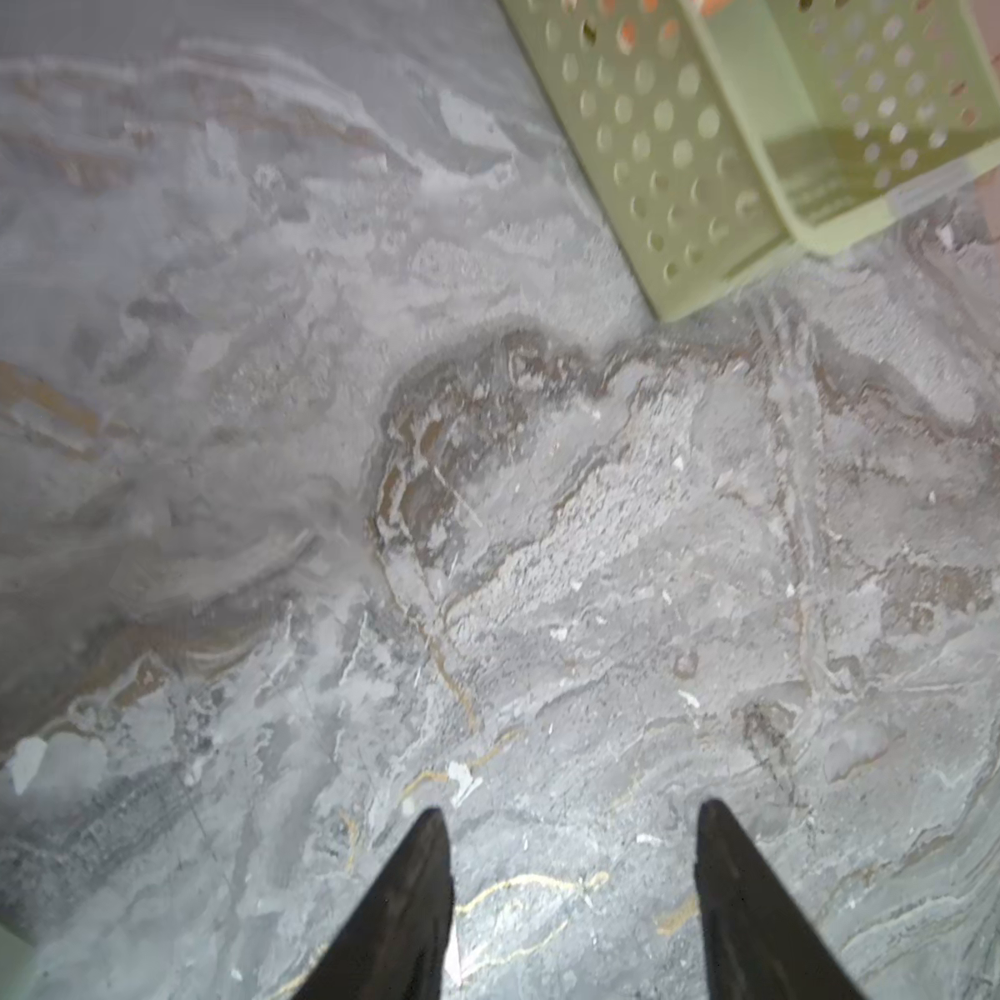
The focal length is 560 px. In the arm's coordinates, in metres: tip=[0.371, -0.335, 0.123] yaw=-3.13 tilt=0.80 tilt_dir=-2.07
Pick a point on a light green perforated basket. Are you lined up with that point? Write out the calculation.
Light green perforated basket: at (774, 122)
Going straight down, the gripper lands at: (419, 740)
Gap right in the picture ≈ 0.187 m
Gap up in the picture ≈ 0.306 m
Picture right, in the arm's axes = (cos(yaw), sin(yaw)) = (cos(-3.13), sin(-3.13)) = (-1.000, -0.012)
Picture up, in the arm's axes = (-sin(yaw), cos(yaw)) = (0.012, -1.000)
Move = gap right × picture right + gap up × picture up = 0.187 × (-1.000, -0.012) + 0.306 × (0.012, -1.000) = (-0.183, -0.308) m
Target = tip + move = (0.371, -0.335) + (-0.183, -0.308) = (0.188, -0.643) m
Distance to move = √((-0.183)² + (-0.308)²) = 0.358 m
Lined up (within 0.02 m)? 0.358 ≥ 0.02, so no
